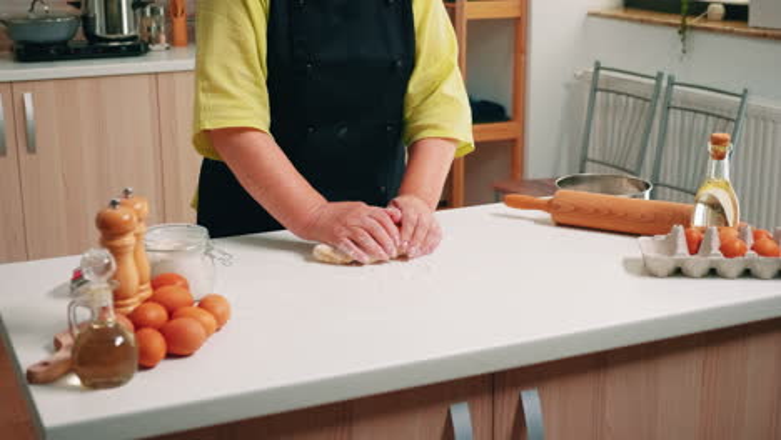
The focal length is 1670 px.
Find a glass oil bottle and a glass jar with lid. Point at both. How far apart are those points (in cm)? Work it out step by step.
Glass oil bottle: at (100, 329), depth ≈ 221.0 cm
Glass jar with lid: at (184, 255), depth ≈ 250.2 cm
Gap across the image ≈ 11.7 cm
Depth gap = 250.2 - 221.0 = 29.2 cm
Straight-line distance = sqrt(gap across the image^2 + depth gap^2) = sqrt(11.7^2 + 29.2^2) = 31.5 cm
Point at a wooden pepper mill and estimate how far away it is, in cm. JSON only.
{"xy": [122, 252], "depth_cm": 237.1}
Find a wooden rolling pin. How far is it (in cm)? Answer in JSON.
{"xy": [606, 212], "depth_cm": 288.7}
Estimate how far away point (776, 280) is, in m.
2.661
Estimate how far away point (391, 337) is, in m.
2.399
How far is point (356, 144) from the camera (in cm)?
312.8
